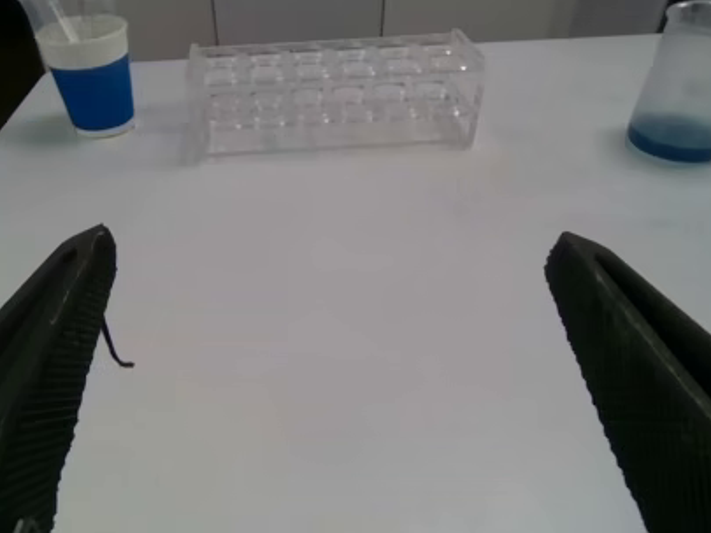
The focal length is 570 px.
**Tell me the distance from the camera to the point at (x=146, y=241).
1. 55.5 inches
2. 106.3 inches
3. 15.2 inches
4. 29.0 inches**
3. 15.2 inches

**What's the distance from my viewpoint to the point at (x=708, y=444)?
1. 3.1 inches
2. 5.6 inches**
1. 3.1 inches

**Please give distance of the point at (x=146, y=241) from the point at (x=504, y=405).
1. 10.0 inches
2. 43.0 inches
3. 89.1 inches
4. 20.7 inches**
1. 10.0 inches

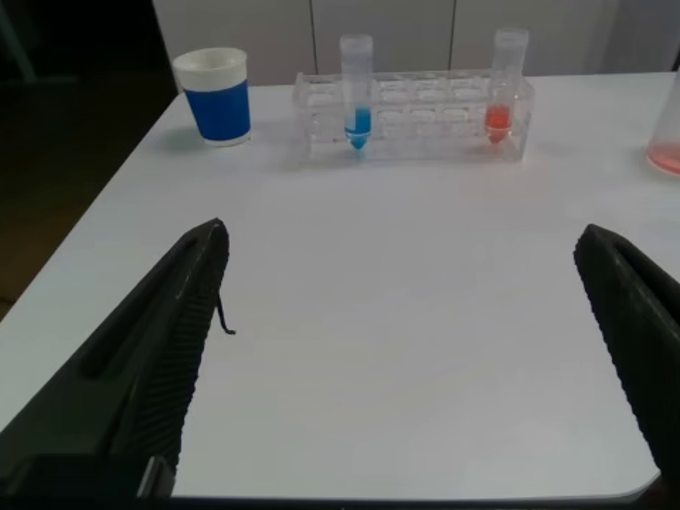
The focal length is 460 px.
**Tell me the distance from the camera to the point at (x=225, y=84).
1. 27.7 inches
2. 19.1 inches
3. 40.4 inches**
2. 19.1 inches

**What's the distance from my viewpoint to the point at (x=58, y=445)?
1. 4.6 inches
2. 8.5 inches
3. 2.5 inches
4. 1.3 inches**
3. 2.5 inches

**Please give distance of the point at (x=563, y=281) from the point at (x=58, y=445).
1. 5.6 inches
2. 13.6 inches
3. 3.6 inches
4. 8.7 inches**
2. 13.6 inches

